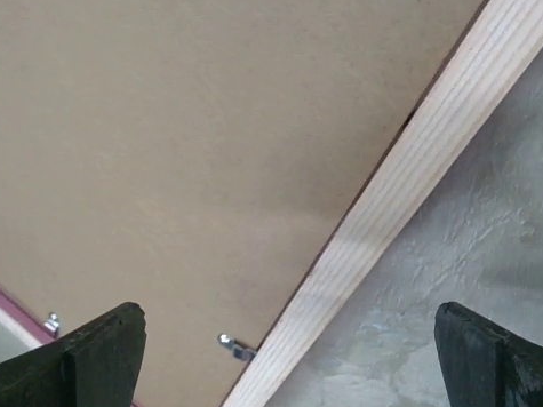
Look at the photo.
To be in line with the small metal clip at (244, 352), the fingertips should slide 0.9in left.
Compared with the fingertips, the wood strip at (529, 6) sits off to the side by 2.2in right.
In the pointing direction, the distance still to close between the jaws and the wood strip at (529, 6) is 1.3in.
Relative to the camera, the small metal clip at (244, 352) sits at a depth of 9.0in.
